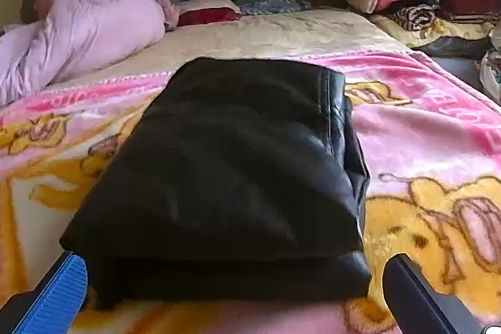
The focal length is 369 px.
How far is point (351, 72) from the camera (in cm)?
71.1
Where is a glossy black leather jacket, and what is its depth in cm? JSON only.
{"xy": [232, 175], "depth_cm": 23.8}
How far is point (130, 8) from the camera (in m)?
1.186
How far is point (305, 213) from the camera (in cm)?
20.2
